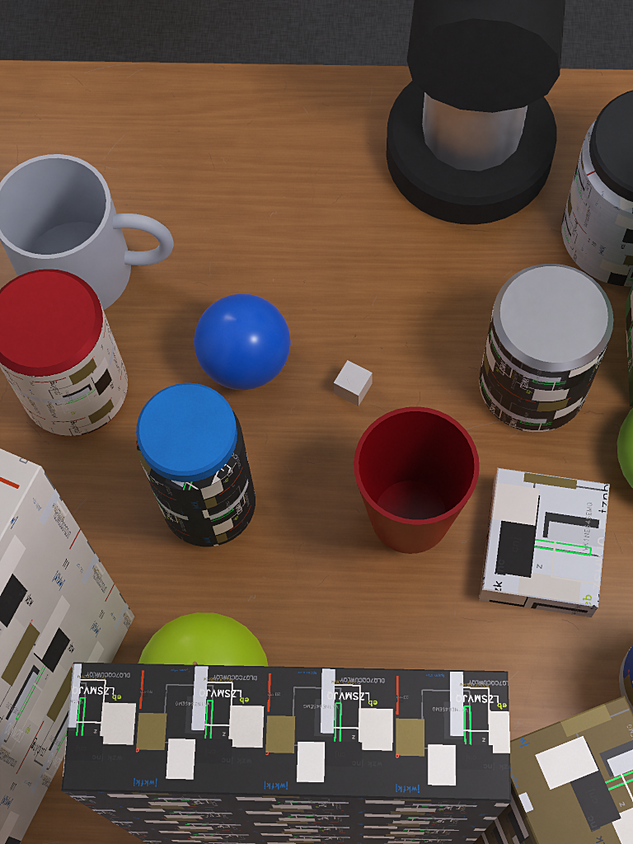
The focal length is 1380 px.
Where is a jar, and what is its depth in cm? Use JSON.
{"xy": [196, 463], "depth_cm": 78.3}
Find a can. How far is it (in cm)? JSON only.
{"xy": [544, 346], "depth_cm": 83.8}
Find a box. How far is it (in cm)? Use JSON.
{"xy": [289, 752], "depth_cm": 58.5}
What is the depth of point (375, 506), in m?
0.814
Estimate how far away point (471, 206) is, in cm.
96.8
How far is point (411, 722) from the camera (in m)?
0.588
